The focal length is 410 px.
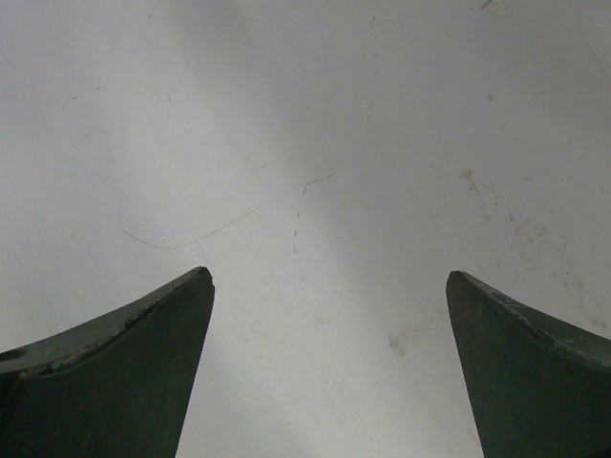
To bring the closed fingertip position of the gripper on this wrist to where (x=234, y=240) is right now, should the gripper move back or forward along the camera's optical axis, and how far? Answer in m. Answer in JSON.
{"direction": "forward", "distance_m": 0.174}

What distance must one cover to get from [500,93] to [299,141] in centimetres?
18.1

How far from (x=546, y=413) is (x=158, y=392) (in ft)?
0.30

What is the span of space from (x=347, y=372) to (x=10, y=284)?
25.8 centimetres

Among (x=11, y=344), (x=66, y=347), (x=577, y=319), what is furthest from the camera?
(x=577, y=319)

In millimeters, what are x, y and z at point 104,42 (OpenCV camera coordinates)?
(-155, -145, 327)

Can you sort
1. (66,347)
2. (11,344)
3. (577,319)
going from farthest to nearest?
(577,319) → (11,344) → (66,347)

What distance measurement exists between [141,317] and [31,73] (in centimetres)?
31.0

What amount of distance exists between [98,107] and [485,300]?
1.044ft

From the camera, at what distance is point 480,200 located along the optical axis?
13.30 inches

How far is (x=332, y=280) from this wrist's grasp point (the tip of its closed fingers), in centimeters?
17.9

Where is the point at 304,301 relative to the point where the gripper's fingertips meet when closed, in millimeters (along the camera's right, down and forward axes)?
(-8, 39, 175)

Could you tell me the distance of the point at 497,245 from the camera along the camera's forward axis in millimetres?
336

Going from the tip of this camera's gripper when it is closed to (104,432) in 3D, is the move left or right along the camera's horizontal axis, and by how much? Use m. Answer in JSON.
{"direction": "left", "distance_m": 0.047}

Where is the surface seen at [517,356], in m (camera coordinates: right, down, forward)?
(0.048, 0.029, 0.089)

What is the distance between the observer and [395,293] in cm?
32.9

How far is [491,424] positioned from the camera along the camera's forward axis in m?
0.10

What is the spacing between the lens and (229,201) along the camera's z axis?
325 mm

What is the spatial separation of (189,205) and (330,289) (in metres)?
0.13

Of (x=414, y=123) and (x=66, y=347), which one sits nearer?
(x=66, y=347)

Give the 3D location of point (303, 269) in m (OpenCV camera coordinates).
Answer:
(-0.001, 0.032, 0.325)

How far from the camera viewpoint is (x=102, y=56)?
1.069ft

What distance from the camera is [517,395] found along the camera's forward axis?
8.9 cm

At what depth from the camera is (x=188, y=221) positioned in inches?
12.68

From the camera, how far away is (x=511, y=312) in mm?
98

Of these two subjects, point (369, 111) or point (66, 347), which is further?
point (369, 111)
